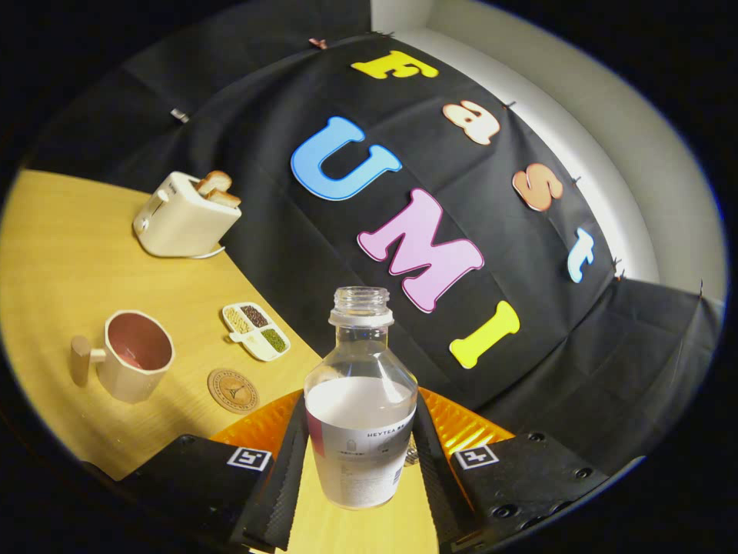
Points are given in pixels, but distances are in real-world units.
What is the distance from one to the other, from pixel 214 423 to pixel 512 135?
1320 mm

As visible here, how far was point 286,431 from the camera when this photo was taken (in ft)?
0.282

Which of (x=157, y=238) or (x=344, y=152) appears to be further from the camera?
(x=344, y=152)

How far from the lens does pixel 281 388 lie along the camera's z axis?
1.268 feet

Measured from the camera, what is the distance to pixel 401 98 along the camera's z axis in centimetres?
73.3

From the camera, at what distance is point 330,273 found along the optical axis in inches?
29.79

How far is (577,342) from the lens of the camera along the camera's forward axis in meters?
0.762

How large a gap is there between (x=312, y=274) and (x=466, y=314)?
20.49 inches

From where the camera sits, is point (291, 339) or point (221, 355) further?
point (291, 339)

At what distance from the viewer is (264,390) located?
1.139 ft

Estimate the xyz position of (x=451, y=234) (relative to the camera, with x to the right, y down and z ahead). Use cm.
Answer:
(26.6, -15.9, 77.2)

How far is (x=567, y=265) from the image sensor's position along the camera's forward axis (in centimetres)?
81.2

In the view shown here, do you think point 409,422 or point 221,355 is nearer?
point 409,422

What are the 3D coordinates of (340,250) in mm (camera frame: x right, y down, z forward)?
(-87, -92, 754)

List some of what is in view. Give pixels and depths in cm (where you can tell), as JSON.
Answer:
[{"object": "round coaster", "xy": [234, 391], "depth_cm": 28.9}, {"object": "cup", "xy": [134, 354]}, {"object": "pale wooden table", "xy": [58, 254]}, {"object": "bottle", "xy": [360, 401], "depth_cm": 9.8}, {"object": "toaster", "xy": [185, 216], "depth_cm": 36.6}]

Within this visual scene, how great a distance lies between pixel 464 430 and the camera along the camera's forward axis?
83mm

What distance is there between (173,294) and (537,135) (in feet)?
4.737

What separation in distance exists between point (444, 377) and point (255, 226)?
868mm
